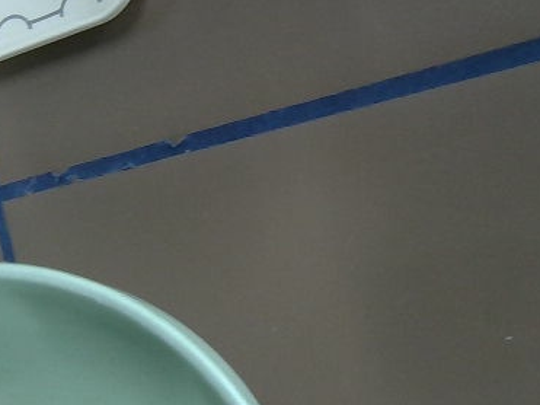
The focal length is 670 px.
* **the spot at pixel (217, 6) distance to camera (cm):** 34.7
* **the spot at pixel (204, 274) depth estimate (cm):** 36.5
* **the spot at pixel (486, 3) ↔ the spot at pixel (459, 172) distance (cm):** 7.6
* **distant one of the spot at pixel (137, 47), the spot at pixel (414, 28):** spot at pixel (137, 47)
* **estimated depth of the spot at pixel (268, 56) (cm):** 34.0
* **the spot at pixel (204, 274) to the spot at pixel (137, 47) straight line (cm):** 12.9
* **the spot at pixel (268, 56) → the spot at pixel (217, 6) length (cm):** 3.9
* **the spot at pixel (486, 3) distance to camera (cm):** 30.1
